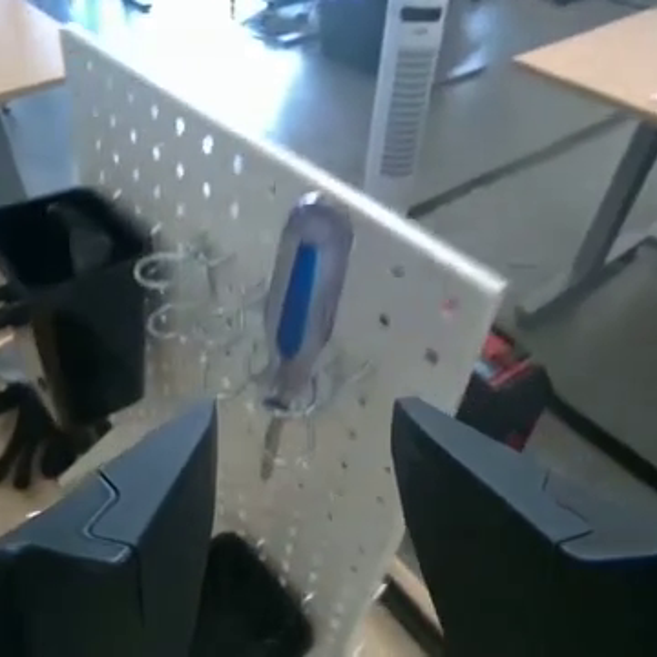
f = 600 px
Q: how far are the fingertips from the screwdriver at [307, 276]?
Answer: The screwdriver is 15.1 cm away.
